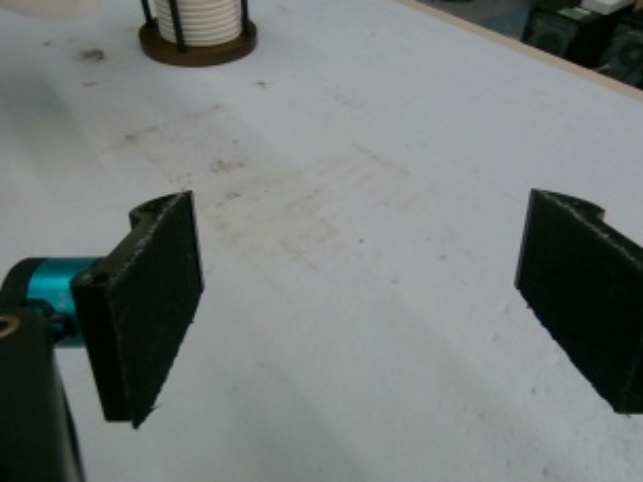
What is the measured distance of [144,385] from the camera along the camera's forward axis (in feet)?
0.260

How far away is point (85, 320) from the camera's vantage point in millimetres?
71

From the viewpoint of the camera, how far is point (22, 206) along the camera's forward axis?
0.263 meters

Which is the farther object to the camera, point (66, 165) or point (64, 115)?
point (64, 115)

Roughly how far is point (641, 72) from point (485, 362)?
65.20 inches

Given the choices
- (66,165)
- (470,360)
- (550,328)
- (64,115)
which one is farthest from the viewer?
(64,115)

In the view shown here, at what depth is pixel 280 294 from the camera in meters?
0.225

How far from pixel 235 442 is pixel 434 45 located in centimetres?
41.3

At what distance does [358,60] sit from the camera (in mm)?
419

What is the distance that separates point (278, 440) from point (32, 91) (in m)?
0.334

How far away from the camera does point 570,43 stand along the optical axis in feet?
4.500

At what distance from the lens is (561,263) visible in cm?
9.8

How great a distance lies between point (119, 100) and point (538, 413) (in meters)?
0.343

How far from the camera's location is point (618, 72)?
1483 millimetres

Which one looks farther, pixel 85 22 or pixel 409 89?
pixel 85 22

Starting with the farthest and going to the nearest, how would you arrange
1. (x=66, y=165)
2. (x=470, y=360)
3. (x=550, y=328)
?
(x=66, y=165) > (x=470, y=360) > (x=550, y=328)

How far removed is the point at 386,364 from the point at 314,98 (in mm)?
237

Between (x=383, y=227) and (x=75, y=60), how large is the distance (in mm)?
319

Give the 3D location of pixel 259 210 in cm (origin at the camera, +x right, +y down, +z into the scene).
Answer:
(-3.6, -1.8, 26.8)

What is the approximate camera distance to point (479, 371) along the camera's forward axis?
200mm

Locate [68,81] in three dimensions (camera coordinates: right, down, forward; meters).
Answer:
(-0.204, -0.129, 0.369)

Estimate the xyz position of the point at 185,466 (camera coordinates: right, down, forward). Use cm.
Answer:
(-5.0, 8.3, 16.7)
